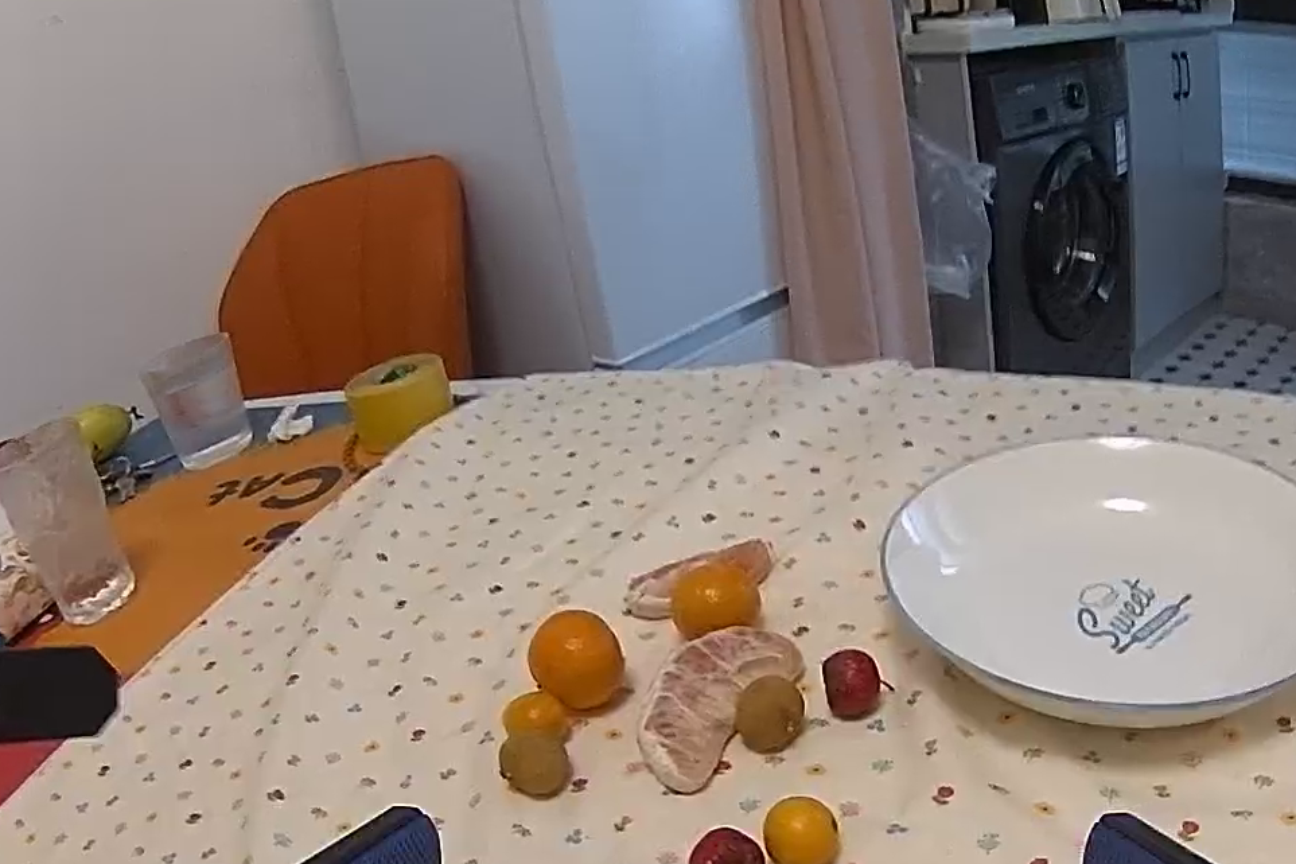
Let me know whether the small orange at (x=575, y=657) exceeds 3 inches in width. nope
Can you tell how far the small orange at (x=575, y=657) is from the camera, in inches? 16.0
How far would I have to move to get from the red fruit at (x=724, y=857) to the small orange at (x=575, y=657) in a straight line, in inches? 4.9
